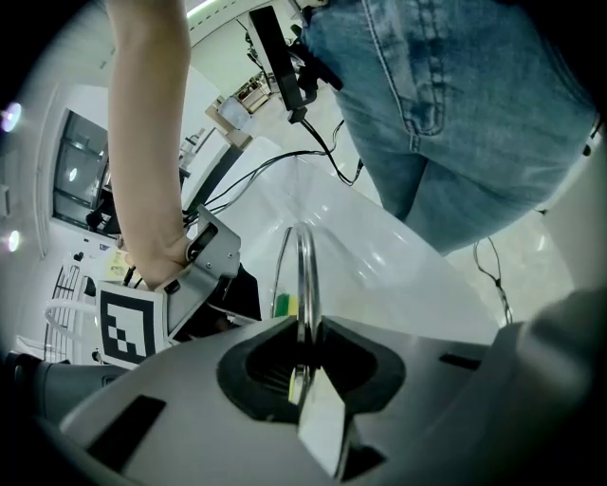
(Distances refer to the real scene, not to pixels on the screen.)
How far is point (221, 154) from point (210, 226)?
2.169 ft

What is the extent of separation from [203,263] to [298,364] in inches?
4.33

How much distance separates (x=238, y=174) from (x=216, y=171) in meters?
0.425

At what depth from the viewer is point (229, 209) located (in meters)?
0.326

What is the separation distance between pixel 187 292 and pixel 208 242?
0.171 feet

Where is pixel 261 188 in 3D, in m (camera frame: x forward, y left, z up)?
(0.328, 0.106, 0.134)

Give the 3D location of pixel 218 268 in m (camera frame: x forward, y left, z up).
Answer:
(0.114, 0.076, -0.022)

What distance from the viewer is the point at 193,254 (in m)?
0.110

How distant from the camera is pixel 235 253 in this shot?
0.130 m

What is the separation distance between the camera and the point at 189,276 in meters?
0.089

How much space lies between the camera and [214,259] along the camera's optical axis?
11.4cm

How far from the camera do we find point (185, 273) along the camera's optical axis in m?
0.089

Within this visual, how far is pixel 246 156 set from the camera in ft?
1.012

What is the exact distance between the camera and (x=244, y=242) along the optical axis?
1.286 feet

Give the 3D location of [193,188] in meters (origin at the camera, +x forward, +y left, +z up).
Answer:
(0.580, 0.549, 0.272)

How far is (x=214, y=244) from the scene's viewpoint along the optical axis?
11.8 cm
